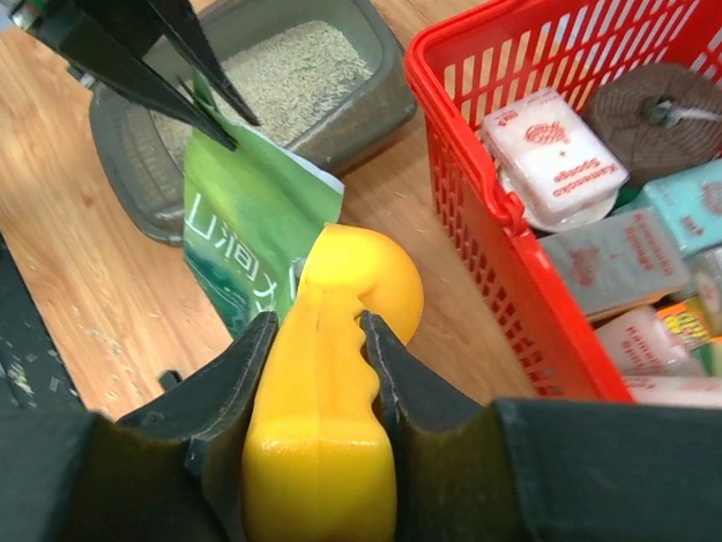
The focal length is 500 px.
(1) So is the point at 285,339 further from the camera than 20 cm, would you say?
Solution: Nope
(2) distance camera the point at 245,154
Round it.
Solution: 31 cm
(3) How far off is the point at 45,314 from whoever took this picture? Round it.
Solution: 55 cm
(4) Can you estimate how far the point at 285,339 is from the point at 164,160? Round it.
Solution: 48 cm
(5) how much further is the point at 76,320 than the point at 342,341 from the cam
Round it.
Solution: 43 cm
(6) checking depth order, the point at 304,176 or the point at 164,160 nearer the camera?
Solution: The point at 304,176
